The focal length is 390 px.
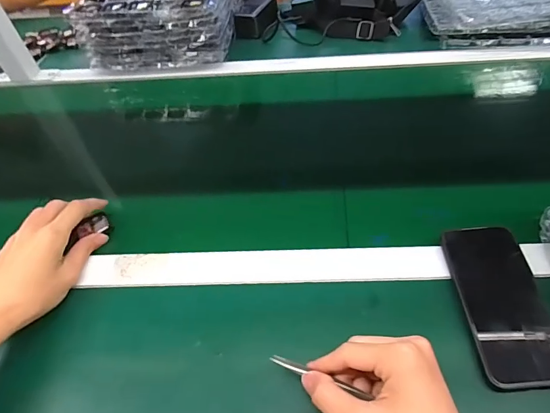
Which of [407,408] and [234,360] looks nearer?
[407,408]

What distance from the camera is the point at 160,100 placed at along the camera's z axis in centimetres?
83.5

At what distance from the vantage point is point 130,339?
40.1 centimetres

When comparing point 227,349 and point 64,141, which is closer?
point 227,349

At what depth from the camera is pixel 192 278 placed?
1.429 feet

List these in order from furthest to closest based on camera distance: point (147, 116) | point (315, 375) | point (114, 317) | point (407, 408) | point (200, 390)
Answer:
1. point (147, 116)
2. point (114, 317)
3. point (200, 390)
4. point (315, 375)
5. point (407, 408)

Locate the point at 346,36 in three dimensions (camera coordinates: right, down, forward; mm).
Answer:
(149, -349, 773)

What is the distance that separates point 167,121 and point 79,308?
1.747 feet

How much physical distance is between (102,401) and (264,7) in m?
0.77

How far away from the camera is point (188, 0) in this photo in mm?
702

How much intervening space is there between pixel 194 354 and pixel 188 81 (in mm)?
588

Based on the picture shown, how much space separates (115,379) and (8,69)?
2.158 feet

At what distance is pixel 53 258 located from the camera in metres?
0.42

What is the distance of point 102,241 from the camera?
1.576 ft

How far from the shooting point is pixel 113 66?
771mm

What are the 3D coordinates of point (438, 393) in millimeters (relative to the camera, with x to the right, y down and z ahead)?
(118, 133, 270)

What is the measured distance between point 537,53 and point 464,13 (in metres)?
0.17

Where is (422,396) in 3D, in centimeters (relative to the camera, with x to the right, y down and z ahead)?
(10.3, 13.1, 26.3)

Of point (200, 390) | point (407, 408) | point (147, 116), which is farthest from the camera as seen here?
point (147, 116)

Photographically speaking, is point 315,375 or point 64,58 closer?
point 315,375

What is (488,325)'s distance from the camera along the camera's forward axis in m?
0.35

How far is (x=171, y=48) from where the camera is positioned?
722mm

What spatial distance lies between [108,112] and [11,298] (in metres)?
0.55
